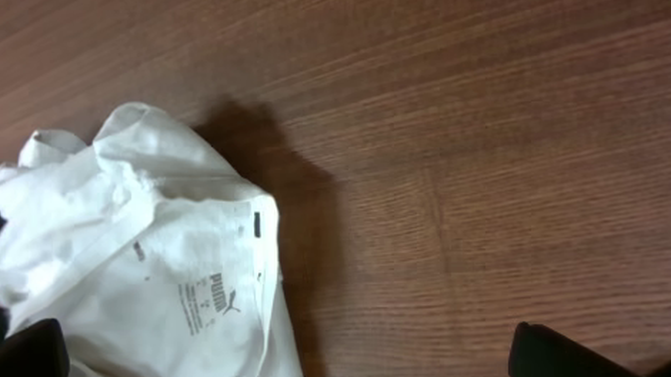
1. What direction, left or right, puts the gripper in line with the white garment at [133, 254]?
Left.
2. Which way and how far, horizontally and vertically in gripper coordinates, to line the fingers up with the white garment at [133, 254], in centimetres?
Left by 9.2 centimetres, then down by 7.5 centimetres.
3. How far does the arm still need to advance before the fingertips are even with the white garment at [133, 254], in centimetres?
14.1 centimetres.
